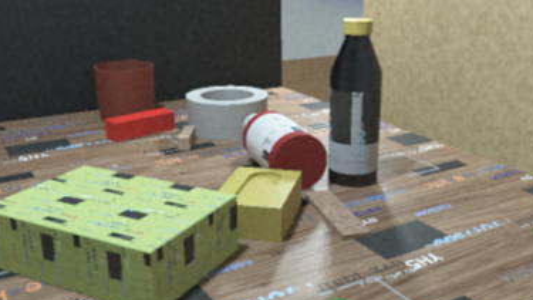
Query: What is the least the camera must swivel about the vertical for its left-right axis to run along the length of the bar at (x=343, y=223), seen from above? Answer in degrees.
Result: 75°
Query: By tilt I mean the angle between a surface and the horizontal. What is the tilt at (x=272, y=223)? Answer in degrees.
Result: 90°
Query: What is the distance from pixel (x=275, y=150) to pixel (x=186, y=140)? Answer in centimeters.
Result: 18.3 cm
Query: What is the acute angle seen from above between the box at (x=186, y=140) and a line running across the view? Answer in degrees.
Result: 88°
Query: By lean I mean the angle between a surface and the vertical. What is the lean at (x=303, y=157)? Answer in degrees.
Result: 0°
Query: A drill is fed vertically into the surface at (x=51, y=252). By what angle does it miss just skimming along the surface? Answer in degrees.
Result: 0°
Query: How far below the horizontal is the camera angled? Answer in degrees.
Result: 18°
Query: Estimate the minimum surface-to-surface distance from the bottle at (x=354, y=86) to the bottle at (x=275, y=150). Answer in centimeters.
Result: 0.9 cm
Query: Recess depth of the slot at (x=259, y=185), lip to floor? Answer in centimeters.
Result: 0.4 cm
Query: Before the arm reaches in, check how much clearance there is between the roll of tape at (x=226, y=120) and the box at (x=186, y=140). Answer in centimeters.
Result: 0.6 cm
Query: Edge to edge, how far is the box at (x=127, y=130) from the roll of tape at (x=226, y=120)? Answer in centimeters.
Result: 1.8 cm
